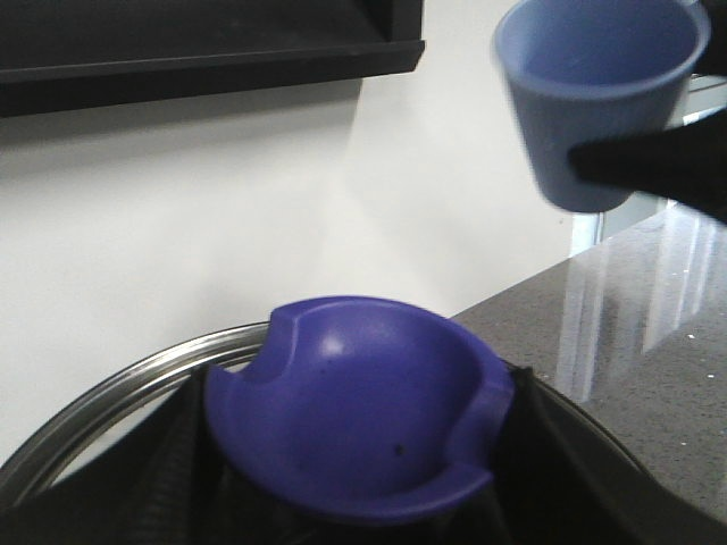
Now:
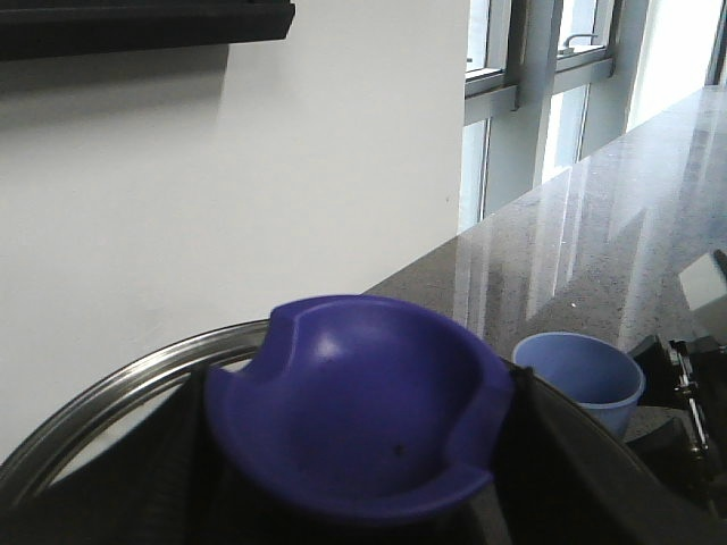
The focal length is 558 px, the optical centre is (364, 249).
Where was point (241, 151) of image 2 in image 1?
[366, 170]
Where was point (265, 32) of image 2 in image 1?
[395, 66]
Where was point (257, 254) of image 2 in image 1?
[373, 264]
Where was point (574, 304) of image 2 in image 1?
[691, 336]
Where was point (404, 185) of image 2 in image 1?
[517, 206]
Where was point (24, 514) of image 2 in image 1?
on the gripper
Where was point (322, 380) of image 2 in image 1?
moved
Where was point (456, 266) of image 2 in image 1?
[566, 288]
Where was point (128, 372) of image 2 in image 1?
moved
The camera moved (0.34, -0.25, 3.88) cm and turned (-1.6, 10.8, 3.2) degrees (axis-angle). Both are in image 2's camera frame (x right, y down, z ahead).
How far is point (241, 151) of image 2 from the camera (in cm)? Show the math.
Match in image 1: (366, 170)
Lens distortion: small
Corrected for the turn = (366, 170) rotated by (1.6, -10.8, -3.2) degrees = (254, 155)
Parallax in x = 254 - 241 = 13 px
Pixels from centre = 254 - 364 = -110 px
Depth = (focal length * move right - pixels from centre * move ahead) / parallax = (558 * 0.34 - (-110) * 3.88) / 13 = (189.72 - (-426.8)) / 13 = 616.52 / 13 = 47.4 cm
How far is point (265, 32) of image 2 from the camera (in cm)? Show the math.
Match in image 1: (395, 66)
Lens distortion: small
Corrected for the turn = (395, 66) rotated by (1.6, -10.8, -3.2) degrees = (278, 48)
Parallax in y = 48 - 32 = 16 px
Pixels from centre = 48 - 249 = -201 px
Depth = (focal length * move down - pixels from centre * move ahead) / parallax = (558 * (-0.25) - (-201) * 3.88) / 16 = (-139.5 - (-779.88)) / 16 = 640.38 / 16 = 40.0 cm
